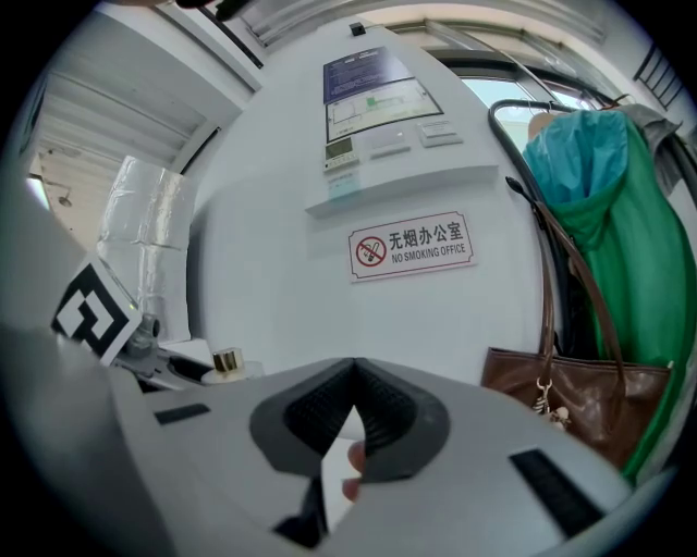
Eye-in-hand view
[request] Sanity check: how long is the no-smoking sign @ (412, 249) really?
[reply] Looks like 246 mm.
[request] What is the depth value of the no-smoking sign @ (412, 249)?
[reply] 312 mm.
